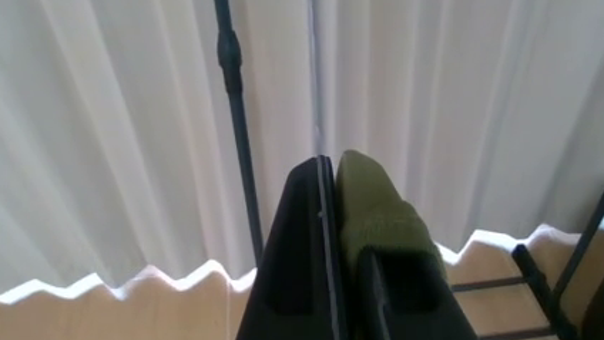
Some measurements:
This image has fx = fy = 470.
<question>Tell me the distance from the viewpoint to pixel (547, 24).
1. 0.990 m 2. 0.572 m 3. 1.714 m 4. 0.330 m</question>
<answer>1. 0.990 m</answer>
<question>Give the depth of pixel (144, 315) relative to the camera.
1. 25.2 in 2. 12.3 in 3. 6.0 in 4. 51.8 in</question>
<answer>4. 51.8 in</answer>
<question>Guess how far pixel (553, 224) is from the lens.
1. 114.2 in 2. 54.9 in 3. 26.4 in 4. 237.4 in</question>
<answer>2. 54.9 in</answer>
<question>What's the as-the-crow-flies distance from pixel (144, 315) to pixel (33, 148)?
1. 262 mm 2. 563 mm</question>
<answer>2. 563 mm</answer>
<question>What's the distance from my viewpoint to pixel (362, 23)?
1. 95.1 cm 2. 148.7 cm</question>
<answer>1. 95.1 cm</answer>
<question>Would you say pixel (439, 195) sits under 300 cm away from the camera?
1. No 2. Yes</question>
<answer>2. Yes</answer>
